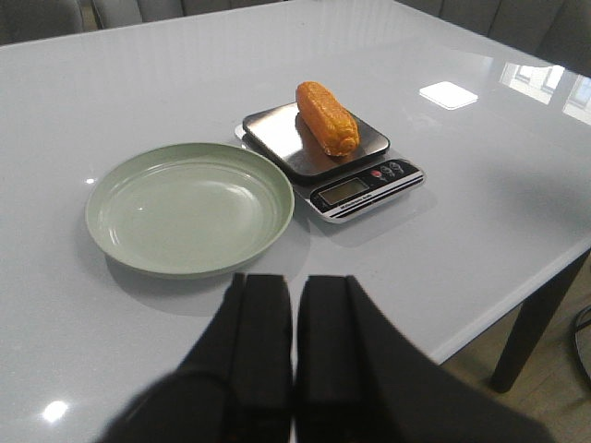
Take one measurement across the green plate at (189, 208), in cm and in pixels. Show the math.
True size ≈ 19.1 cm
Edge pixels: (85, 210), (293, 210)
Apparent size = 293 - 85 = 208 px
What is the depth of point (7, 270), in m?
0.399
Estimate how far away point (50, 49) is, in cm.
76.3
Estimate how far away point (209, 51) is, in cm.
79.7
